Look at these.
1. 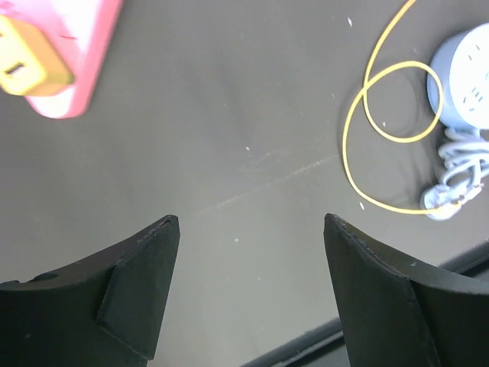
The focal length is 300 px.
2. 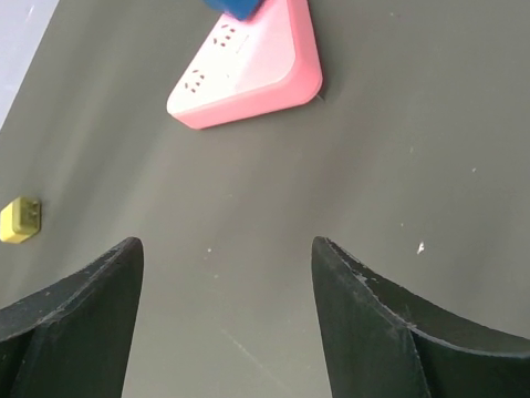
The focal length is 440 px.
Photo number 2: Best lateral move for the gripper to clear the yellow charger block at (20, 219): right.
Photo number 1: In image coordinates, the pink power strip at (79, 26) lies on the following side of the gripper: left.
